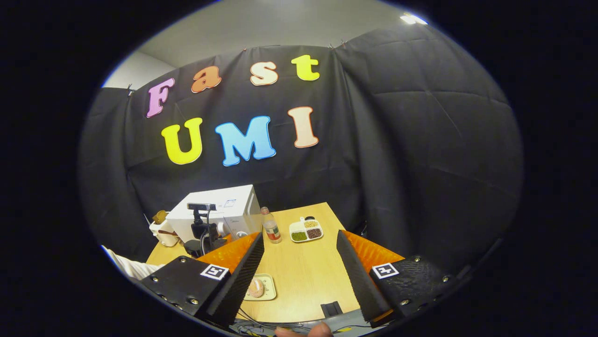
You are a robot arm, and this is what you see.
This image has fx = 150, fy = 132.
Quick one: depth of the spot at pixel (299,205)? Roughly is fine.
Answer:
about 985 millimeters
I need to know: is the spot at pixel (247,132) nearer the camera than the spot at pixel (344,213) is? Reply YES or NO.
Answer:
YES
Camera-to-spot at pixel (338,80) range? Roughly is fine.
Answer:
about 852 millimeters
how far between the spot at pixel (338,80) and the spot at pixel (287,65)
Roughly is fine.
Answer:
about 390 millimeters
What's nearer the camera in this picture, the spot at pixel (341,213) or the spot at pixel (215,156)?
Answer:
the spot at pixel (215,156)
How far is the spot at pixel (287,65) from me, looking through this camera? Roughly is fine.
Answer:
about 815 millimeters
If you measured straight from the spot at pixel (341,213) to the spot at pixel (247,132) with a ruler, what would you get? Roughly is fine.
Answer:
about 892 millimeters
